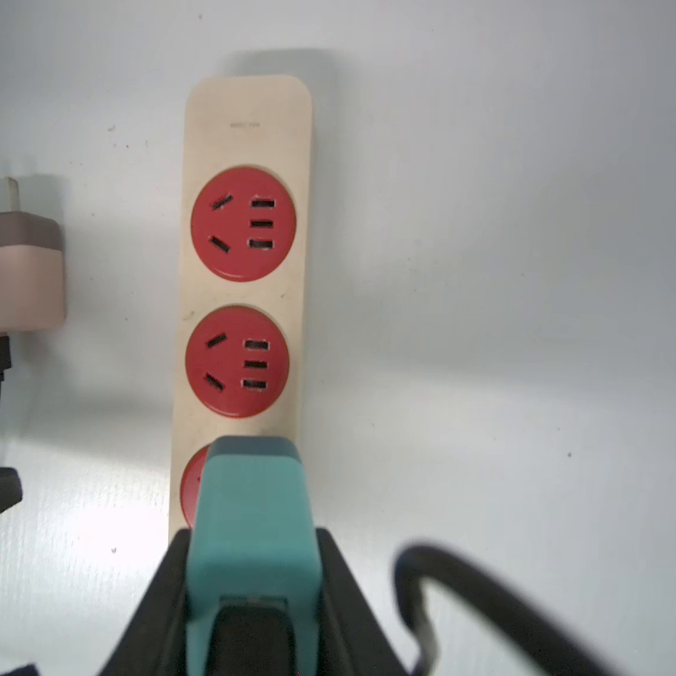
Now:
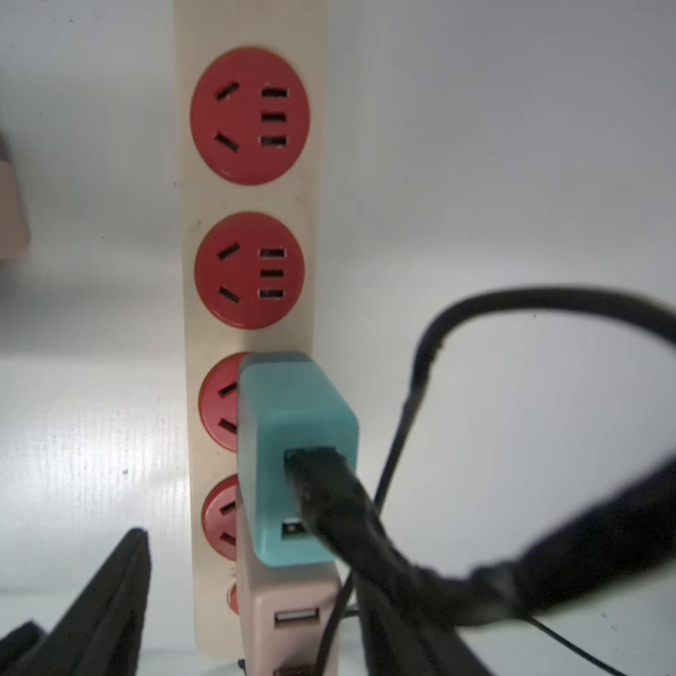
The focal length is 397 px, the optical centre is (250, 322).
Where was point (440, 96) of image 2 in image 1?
[447, 210]
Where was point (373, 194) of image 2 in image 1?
[377, 299]
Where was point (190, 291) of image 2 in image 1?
[180, 375]
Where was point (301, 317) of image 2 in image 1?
[283, 411]
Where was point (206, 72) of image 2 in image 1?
[205, 187]
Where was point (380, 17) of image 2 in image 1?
[385, 142]
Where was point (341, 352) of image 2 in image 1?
[339, 457]
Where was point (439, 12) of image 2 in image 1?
[443, 137]
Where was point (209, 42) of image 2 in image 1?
[214, 163]
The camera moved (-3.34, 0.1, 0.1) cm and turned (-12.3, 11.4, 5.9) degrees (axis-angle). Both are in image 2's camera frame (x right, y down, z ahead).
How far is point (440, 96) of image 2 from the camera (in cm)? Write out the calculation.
In image 1: (447, 210)
Lens distortion: small, but non-square pixels can throw off triangulation
Depth ≈ 15.2 cm
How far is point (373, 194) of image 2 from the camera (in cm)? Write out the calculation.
In image 1: (377, 299)
Lens distortion: small, but non-square pixels can throw off triangulation
Depth ≈ 15.9 cm
